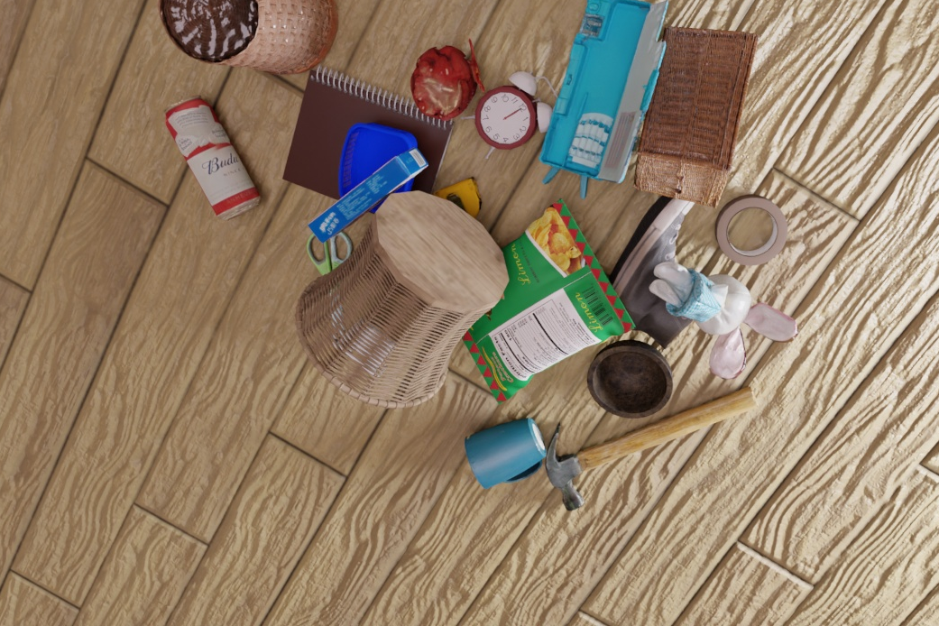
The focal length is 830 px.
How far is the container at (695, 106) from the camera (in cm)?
102.4
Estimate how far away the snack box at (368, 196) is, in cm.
106.5
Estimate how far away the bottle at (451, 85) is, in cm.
108.0
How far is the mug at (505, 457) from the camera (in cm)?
124.5
